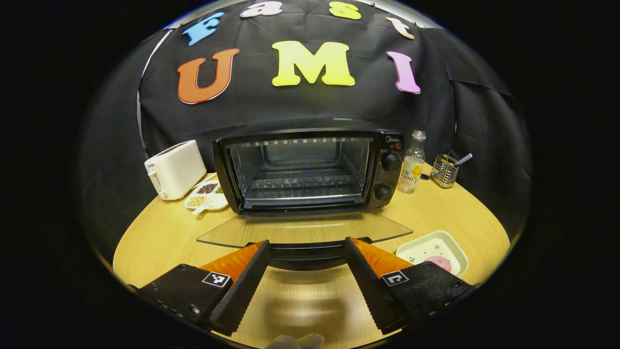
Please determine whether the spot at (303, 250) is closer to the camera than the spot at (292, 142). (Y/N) Y
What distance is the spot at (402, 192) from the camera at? 349 millimetres
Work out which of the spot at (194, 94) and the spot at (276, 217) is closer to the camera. The spot at (276, 217)
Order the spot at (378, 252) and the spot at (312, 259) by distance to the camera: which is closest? The spot at (378, 252)
